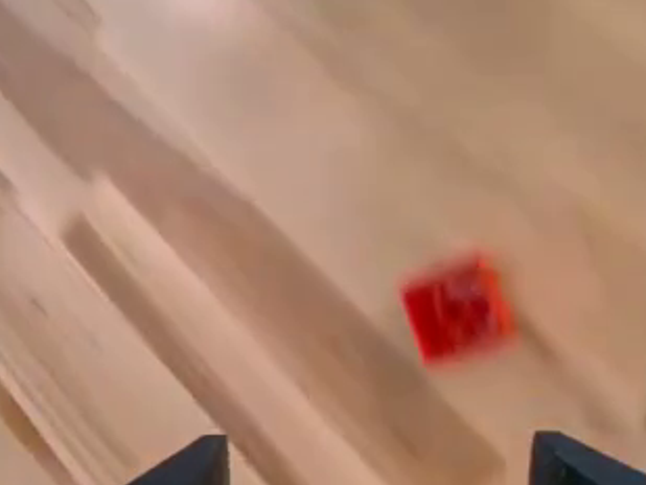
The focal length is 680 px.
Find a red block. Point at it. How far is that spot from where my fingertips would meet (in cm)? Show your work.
Where the fingertips would meet: at (388, 461), depth ≈ 10.9 cm
Red block: at (460, 318), depth ≈ 24.4 cm
Forward = object depth - fingertip depth = 24.4 - 10.9 = 13.5 cm
Right of the fingertips ≈ 3.9 cm
Down from the fingertips ≈ -2.8 cm
Distance = sqrt(forward^2 + right^2 + down^2) = sqrt(13.5^2 + 3.9^2 + (-2.8)^2) = 14.3 cm
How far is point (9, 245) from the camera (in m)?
0.368
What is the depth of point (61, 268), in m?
0.352
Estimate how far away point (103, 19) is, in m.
0.328
